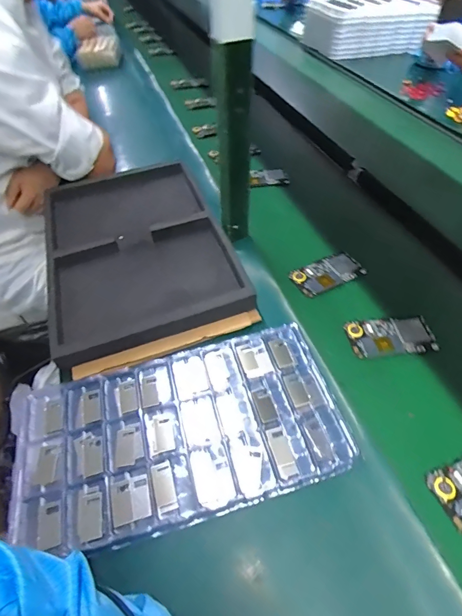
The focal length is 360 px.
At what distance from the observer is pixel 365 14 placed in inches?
49.84

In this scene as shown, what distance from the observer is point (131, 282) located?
62.6 centimetres

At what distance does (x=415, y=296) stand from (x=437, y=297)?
0.03 metres

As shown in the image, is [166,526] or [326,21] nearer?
[166,526]

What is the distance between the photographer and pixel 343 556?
14.58 inches

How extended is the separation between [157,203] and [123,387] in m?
0.39

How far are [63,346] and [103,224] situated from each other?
0.965ft

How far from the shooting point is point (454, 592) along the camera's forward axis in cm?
33.4

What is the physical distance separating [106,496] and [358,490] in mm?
281

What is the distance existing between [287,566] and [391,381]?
10.13 inches

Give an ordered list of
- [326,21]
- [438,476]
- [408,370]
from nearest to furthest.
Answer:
[438,476] → [408,370] → [326,21]

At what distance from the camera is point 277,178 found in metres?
0.81

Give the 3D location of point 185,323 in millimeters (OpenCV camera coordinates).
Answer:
(-67, 23, 531)

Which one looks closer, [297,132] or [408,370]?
[408,370]

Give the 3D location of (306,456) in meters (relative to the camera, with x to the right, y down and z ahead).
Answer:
(0.088, 0.173, 0.416)

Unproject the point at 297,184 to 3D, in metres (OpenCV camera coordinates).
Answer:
(0.149, -0.276, 0.800)

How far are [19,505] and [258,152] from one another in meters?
0.84

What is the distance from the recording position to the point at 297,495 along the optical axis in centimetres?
39.9

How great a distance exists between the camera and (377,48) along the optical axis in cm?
130.9

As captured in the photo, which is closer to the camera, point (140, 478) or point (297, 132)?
point (140, 478)

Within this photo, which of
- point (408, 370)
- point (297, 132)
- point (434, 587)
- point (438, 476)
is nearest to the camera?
point (434, 587)

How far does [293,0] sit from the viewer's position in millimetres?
1744

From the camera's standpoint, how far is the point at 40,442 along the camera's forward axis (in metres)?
0.45
